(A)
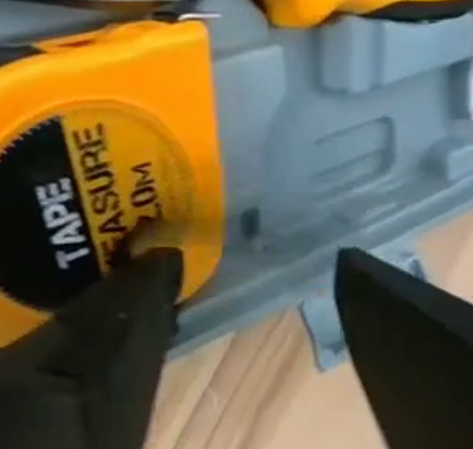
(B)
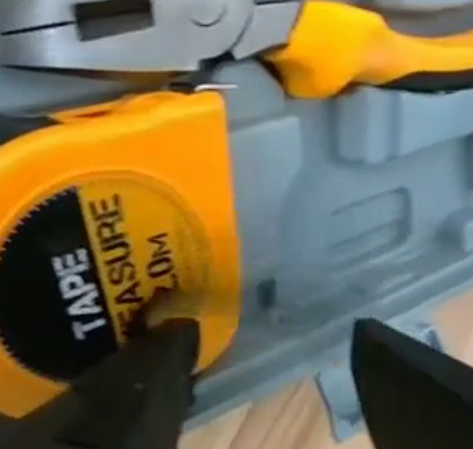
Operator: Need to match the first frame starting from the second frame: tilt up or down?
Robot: Down.
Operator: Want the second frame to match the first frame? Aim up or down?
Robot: Down.
